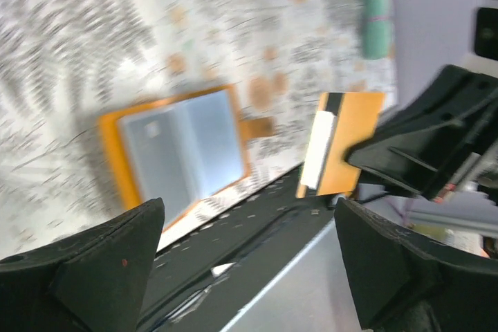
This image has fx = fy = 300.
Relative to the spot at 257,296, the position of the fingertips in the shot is higher.
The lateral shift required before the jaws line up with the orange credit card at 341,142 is 7cm right.
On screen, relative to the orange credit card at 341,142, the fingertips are lower.
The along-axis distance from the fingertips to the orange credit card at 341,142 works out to 7cm.
